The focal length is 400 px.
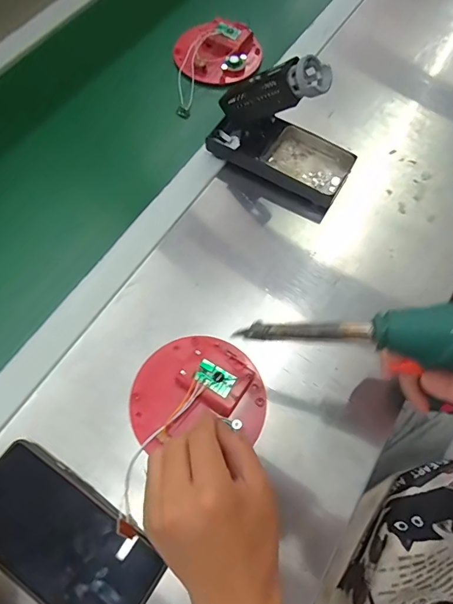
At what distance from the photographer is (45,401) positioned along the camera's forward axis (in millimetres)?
372

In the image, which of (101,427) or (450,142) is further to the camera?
(450,142)

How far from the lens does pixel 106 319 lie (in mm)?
409

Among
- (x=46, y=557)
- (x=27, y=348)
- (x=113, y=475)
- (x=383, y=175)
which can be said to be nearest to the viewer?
(x=46, y=557)

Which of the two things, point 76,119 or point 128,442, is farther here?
point 76,119

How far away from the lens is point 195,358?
1.209 feet

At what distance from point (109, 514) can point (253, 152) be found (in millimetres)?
414

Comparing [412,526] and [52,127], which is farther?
[52,127]

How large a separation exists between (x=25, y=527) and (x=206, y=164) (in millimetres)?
410

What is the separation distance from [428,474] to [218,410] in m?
0.238

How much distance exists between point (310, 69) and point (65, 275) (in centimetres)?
111.6

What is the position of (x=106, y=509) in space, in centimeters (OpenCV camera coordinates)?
(-9.8, 16.9, 32.9)

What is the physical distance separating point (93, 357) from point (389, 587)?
32.4 centimetres

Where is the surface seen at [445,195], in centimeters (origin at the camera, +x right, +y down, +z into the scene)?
(26.3, -12.8, 48.5)

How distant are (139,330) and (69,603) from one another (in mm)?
226

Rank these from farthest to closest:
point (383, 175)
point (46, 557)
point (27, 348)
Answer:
point (383, 175)
point (27, 348)
point (46, 557)

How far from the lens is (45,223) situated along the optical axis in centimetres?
127.1

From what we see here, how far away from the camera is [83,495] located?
331mm

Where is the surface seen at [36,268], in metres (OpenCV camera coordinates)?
(-0.589, -0.105, 1.251)

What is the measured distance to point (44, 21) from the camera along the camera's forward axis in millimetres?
657

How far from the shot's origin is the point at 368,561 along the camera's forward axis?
0.378 metres

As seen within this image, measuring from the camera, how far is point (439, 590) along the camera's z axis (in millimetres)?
298

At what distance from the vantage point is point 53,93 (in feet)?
4.016
